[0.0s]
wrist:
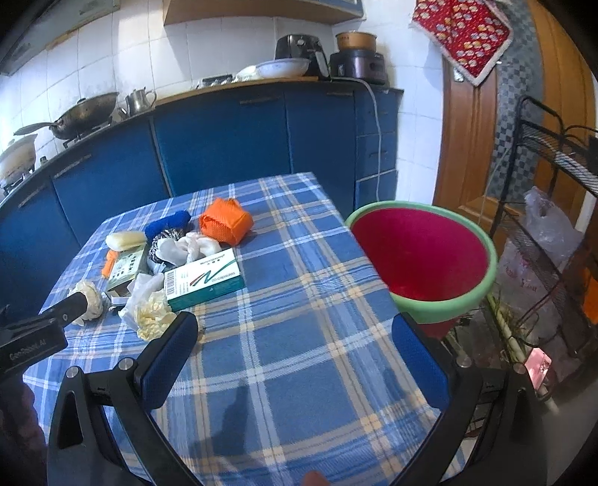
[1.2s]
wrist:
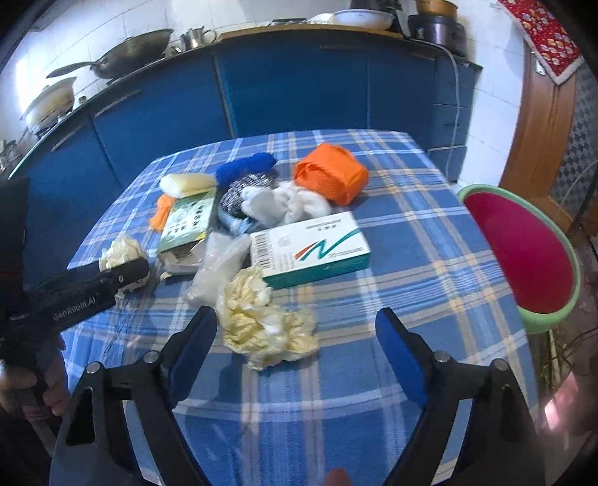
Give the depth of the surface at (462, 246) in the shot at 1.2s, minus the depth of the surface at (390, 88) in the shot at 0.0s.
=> -0.750 m
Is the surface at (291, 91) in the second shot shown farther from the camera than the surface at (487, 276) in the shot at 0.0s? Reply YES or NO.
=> YES
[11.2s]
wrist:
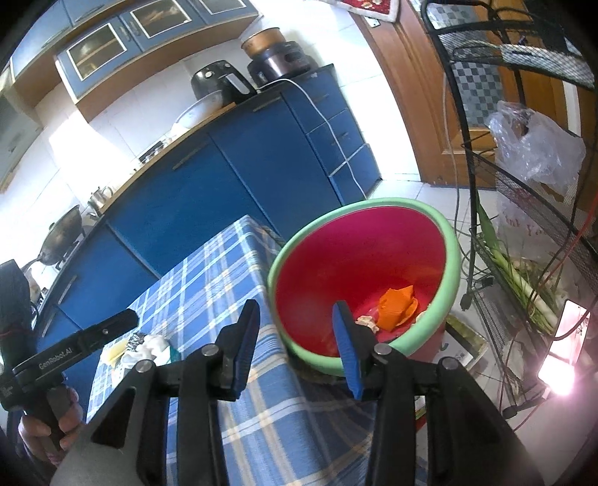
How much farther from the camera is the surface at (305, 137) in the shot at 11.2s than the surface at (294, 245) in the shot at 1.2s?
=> 0.779 m
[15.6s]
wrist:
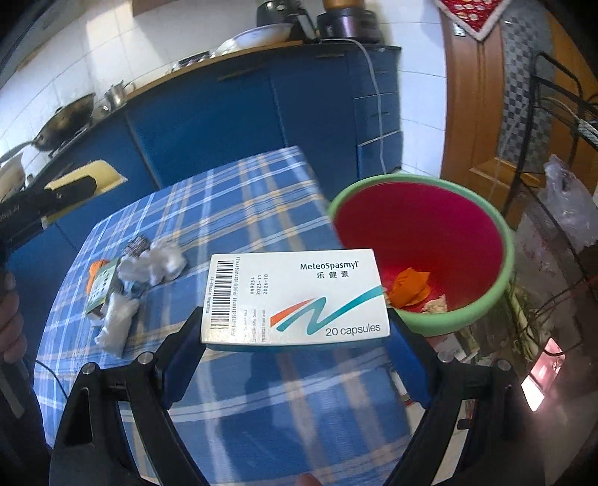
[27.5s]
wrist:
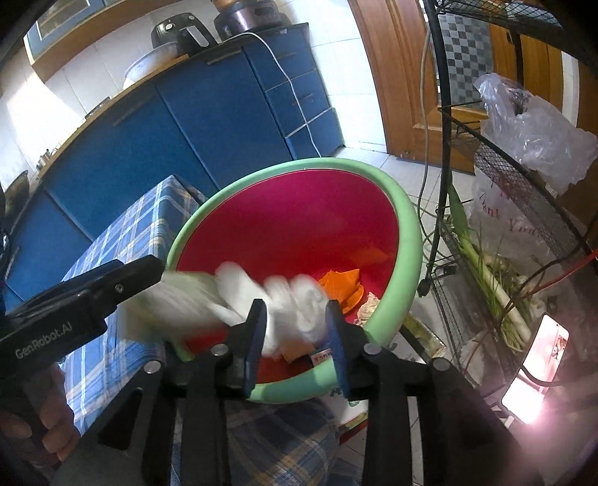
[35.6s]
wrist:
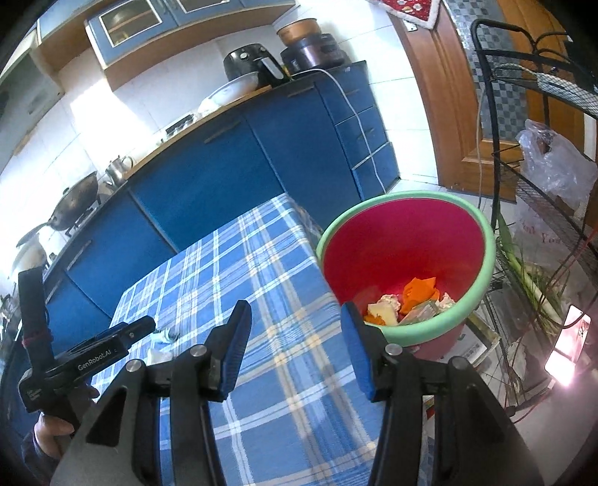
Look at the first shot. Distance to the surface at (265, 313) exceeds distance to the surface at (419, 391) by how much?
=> Around 0.080 m
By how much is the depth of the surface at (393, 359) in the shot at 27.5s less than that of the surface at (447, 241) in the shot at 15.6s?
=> 0.268 m
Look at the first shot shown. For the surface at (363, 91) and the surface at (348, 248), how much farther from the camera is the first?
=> Around 0.608 m
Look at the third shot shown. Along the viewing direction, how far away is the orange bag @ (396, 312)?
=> Around 0.394 m
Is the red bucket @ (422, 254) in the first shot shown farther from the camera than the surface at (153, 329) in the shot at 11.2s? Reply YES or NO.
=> YES
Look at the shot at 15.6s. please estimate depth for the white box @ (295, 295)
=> Around 0.105 m
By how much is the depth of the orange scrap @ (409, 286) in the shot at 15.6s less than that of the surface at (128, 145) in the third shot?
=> 0.476 m
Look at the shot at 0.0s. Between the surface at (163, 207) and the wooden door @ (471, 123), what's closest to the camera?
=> The surface at (163, 207)
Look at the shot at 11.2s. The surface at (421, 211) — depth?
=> Around 0.258 m
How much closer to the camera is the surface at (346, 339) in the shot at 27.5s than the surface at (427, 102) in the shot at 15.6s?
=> 0.787 m
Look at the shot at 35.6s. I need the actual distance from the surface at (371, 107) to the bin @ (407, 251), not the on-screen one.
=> Around 1.018 m
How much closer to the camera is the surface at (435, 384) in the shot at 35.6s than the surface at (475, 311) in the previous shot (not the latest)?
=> 0.365 m
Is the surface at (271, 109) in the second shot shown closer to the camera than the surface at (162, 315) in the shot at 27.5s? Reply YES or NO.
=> NO
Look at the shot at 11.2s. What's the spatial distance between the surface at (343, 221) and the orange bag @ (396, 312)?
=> Around 0.205 m
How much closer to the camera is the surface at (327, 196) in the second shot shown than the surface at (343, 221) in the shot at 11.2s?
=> 0.134 m
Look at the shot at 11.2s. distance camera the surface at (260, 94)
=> Around 0.759 m
